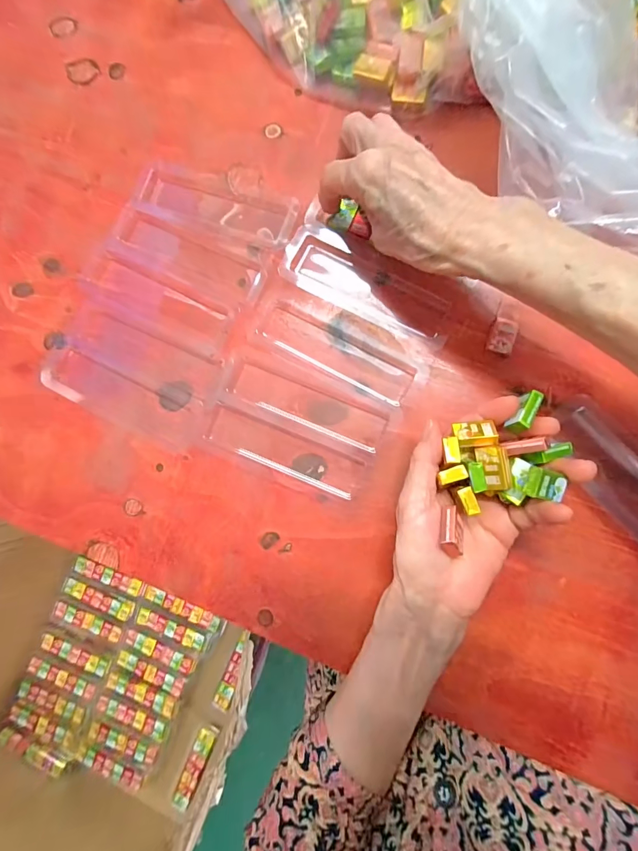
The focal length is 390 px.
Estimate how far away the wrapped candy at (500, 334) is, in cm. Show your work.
Endpoints: (507, 318), (497, 354)
Actual size: about 2.7 cm
Size in pixels = sqrt((507 - 497)^2 + (354 - 318)^2) = 37 px
Distance from the camera = focal length * actual size / size in pixels = 390 * 2.7 / 37 = 28.5 cm
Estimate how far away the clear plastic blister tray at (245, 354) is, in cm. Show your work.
Endpoints: (87, 266), (402, 411)
Actual size: about 27.5 cm
Size in pixels = sqrt((402 - 87)^2 + (411 - 266)^2) = 347 px
Distance from the camera = focal length * actual size / size in pixels = 390 * 27.5 / 347 = 30.9 cm
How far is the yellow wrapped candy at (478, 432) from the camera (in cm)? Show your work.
Endpoints: (453, 435), (497, 431)
Actual size: about 2.8 cm
Size in pixels = sqrt((497 - 453)^2 + (435 - 431)^2) = 44 px
Distance from the camera = focal length * actual size / size in pixels = 390 * 2.8 / 44 = 24.8 cm
